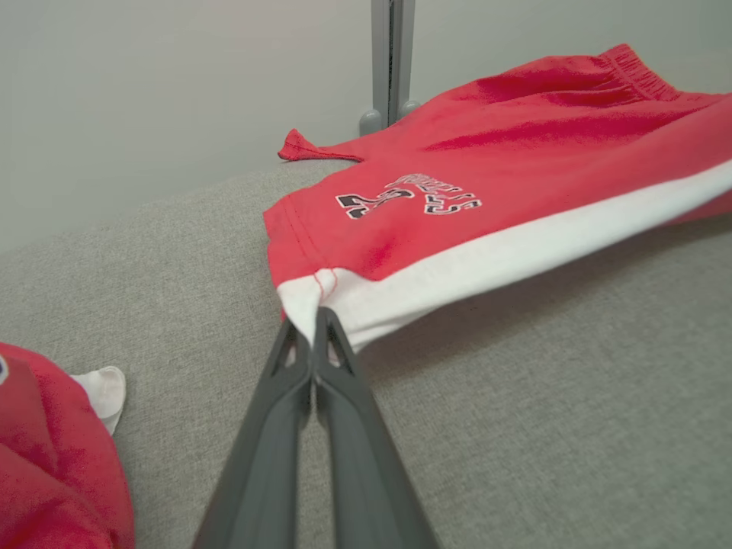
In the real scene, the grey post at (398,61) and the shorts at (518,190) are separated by 49 centimetres, point to point.
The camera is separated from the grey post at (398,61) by 60 centimetres.
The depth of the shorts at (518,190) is 20 centimetres.
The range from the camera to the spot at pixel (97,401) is 15 centimetres.
